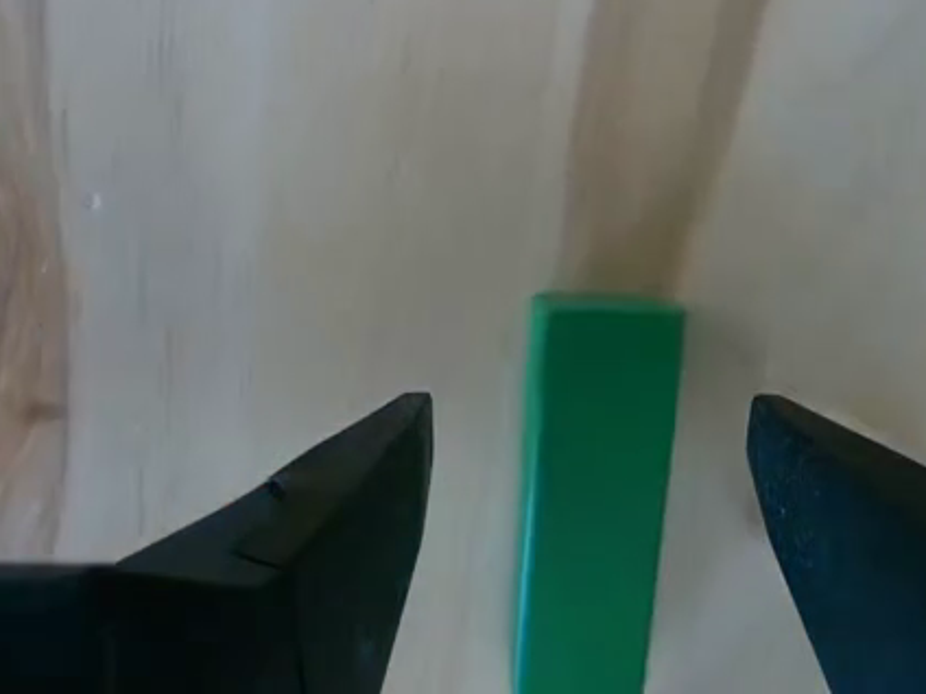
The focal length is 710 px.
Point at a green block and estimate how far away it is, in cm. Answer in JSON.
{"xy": [606, 337], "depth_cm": 11.7}
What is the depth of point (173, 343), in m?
0.119
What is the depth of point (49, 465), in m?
0.121
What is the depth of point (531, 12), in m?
0.116
